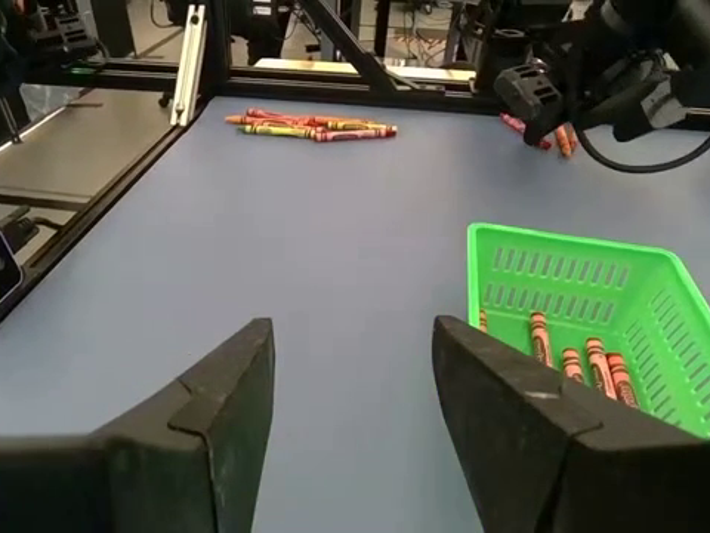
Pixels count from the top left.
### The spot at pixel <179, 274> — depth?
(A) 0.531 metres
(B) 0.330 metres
B

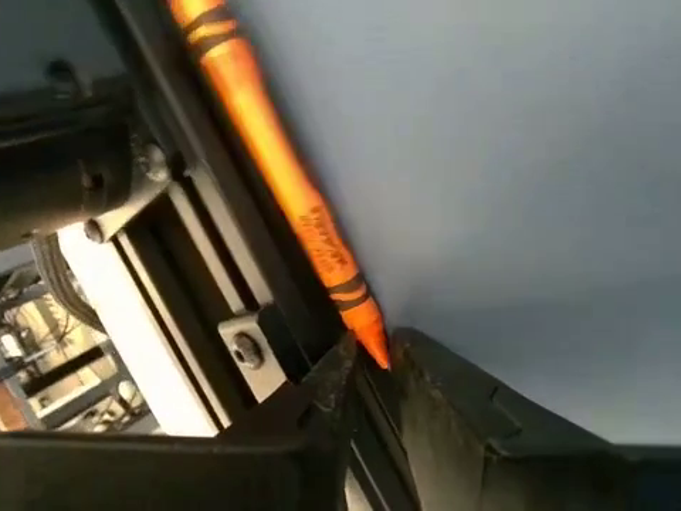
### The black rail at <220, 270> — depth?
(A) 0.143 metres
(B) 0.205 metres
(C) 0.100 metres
C

